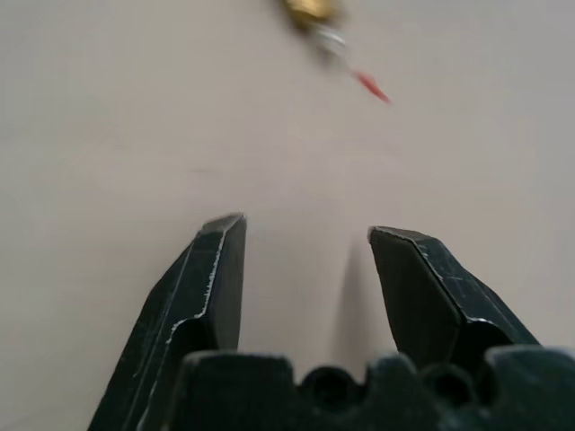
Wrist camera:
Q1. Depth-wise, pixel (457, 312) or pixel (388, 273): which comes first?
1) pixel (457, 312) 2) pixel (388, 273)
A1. 1

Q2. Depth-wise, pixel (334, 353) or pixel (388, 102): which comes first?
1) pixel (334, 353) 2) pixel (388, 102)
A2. 1

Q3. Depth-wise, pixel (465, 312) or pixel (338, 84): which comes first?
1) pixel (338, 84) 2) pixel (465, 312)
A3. 2

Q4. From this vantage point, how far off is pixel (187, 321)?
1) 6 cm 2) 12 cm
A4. 1

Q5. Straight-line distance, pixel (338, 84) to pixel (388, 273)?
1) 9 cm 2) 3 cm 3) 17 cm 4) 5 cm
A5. 1

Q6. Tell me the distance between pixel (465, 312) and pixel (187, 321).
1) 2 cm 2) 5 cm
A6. 2

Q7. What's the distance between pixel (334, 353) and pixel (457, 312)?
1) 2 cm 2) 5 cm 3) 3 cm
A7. 2

